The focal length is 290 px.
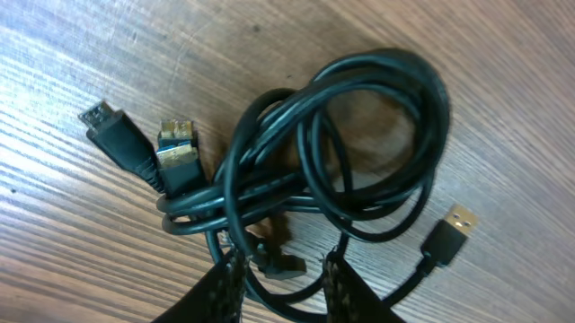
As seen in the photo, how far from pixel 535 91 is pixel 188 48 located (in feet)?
0.641

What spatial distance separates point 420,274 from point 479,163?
0.092m

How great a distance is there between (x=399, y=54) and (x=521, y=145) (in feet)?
0.360

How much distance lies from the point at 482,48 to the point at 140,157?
17.7 centimetres

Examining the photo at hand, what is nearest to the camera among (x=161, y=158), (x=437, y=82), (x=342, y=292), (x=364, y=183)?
(x=342, y=292)

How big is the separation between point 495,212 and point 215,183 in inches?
7.88

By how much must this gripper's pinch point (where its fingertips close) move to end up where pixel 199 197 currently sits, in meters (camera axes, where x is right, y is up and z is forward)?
(-0.034, 0.020, 0.019)

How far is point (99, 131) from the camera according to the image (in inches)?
4.08

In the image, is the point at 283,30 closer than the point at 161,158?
No

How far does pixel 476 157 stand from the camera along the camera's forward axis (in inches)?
7.23

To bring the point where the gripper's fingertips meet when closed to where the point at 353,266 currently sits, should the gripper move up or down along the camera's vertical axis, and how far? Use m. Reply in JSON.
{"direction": "down", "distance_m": 0.041}

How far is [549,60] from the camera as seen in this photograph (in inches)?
6.40

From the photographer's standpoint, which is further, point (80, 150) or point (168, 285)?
point (168, 285)

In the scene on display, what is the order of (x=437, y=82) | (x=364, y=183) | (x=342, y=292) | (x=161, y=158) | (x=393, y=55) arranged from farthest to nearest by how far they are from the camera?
(x=364, y=183)
(x=437, y=82)
(x=393, y=55)
(x=161, y=158)
(x=342, y=292)

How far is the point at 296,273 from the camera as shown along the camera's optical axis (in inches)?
6.37

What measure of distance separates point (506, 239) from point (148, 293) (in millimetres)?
263

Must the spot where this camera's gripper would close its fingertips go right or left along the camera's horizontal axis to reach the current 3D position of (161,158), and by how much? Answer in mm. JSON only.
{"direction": "left", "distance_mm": 45}

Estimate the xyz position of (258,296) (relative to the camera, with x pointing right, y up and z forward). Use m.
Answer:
(-0.013, -0.059, 0.126)

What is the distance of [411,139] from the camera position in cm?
17.2

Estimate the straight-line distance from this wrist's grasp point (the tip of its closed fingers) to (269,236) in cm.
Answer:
9.5

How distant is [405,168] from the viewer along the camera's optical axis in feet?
0.502

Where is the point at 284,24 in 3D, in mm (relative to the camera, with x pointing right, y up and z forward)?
(-2, 65, 137)

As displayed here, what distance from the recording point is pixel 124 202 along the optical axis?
0.166 m

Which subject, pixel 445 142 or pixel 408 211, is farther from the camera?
pixel 408 211

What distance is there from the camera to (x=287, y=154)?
16.1 centimetres

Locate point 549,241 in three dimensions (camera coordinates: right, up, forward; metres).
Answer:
(0.205, -0.063, 0.227)

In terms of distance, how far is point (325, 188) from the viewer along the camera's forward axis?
0.139m
